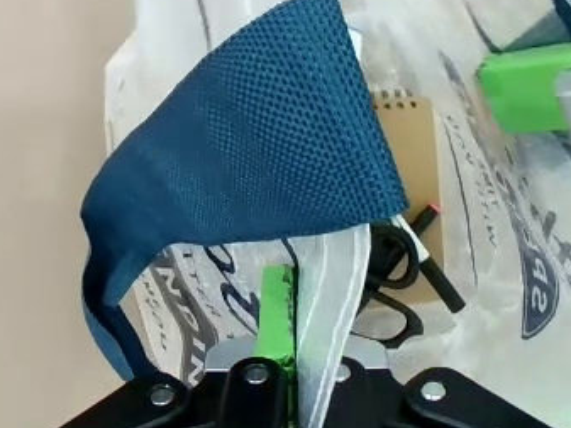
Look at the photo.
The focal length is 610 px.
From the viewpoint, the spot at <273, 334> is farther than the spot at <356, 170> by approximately 2.5 cm.
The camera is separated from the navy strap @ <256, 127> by 10.5 cm.
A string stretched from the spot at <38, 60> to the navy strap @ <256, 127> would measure 31.5 cm.
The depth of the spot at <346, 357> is 12.0 cm.
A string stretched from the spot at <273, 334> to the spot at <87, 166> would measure 28.6 cm.
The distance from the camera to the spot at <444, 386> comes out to 11.1 cm.
